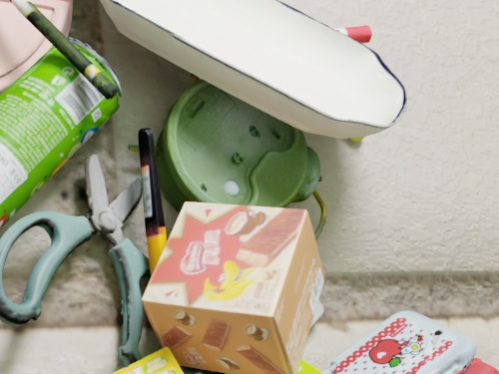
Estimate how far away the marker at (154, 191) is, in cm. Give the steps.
Edge pixels: (143, 128), (158, 262)
Actual size across the view ≈ 9.8 cm
Apparent size = √((158 - 143)² + (262 - 128)²) = 135 px
Focal length ≈ 920 px
Depth = focal length · actual size / apparent size = 920 · 9.8 / 135 = 66.8 cm
